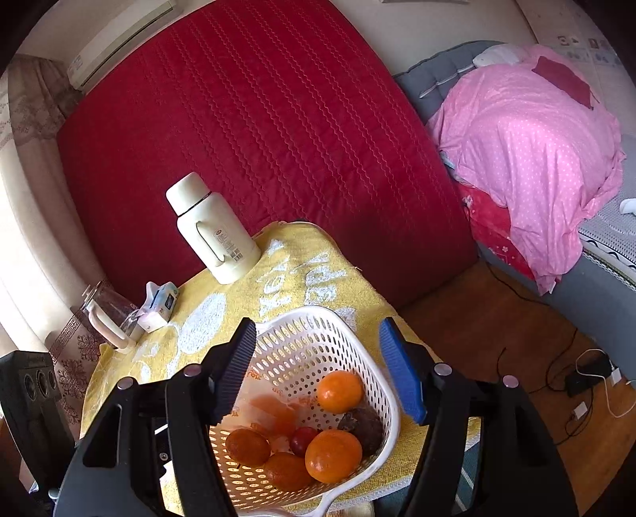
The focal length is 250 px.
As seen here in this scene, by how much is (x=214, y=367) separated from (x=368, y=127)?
108.1cm

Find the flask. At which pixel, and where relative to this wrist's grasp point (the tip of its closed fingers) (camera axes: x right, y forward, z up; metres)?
(212, 235), offset (-0.208, 0.333, 0.088)

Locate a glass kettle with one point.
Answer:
(107, 318)

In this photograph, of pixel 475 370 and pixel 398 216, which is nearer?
pixel 475 370

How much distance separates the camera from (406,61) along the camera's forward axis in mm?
1021

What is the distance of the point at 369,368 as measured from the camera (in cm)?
15.6

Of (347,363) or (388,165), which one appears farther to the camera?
(388,165)

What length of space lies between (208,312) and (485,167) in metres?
1.11

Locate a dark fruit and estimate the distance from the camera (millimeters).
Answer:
(364, 426), 150 millimeters

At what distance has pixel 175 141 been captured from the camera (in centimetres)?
87.8

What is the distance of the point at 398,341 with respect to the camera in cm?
10.0

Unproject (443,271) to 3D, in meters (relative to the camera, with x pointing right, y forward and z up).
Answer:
(0.632, 1.092, -0.052)

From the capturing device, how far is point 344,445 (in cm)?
12.5

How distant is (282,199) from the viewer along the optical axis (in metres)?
0.98

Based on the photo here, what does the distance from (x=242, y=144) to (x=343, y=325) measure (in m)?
0.97

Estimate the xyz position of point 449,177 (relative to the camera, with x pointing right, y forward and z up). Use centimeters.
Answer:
(63.7, 98.8, 39.3)

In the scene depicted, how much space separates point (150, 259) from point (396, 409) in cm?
123.5

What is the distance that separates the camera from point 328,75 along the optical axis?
862mm

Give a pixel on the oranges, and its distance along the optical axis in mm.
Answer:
(332, 455), 120 mm

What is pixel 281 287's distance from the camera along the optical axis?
0.41m

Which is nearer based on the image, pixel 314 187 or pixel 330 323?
pixel 330 323

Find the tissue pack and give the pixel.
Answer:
(160, 304)
